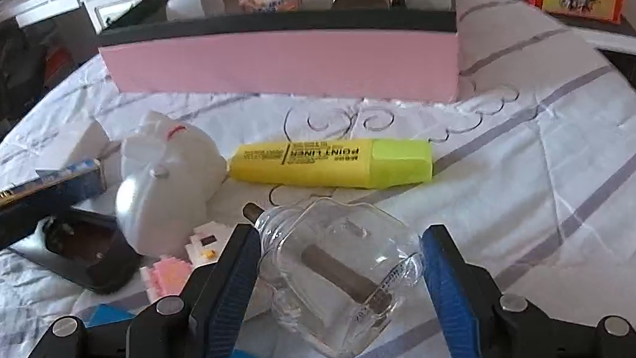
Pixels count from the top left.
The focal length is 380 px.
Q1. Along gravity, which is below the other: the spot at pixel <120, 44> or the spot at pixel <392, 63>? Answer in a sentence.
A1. It's the spot at pixel <392, 63>.

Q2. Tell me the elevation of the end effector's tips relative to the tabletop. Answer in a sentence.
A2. The tips are 2.2 centimetres up.

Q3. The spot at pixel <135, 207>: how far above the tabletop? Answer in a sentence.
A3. It's 3.6 centimetres up.

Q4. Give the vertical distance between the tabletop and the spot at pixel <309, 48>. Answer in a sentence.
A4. It's 3.2 centimetres up.

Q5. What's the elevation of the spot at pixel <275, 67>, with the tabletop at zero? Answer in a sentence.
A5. Its height is 1.9 centimetres.

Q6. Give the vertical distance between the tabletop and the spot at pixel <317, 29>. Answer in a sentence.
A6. It's 4.4 centimetres up.

